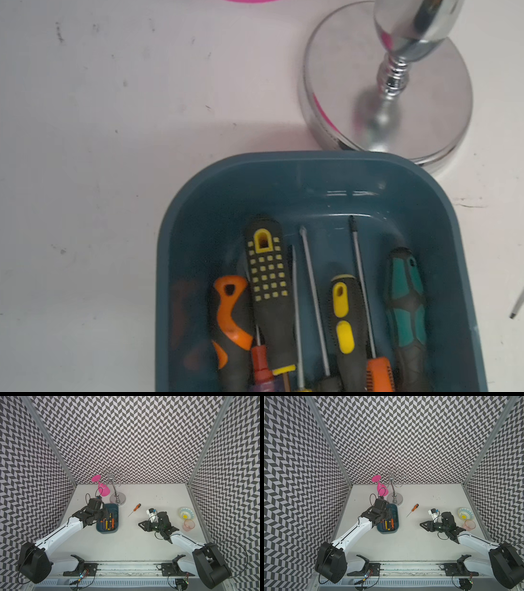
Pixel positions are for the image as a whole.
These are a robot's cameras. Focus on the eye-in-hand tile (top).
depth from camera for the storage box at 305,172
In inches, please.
8.0 inches
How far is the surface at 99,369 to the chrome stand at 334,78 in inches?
9.9 inches
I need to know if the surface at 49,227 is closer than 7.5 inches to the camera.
nope
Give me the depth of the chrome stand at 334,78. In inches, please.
10.4 inches
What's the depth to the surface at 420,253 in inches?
8.0 inches
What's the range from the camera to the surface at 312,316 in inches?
8.7 inches
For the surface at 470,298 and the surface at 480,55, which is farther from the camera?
the surface at 480,55
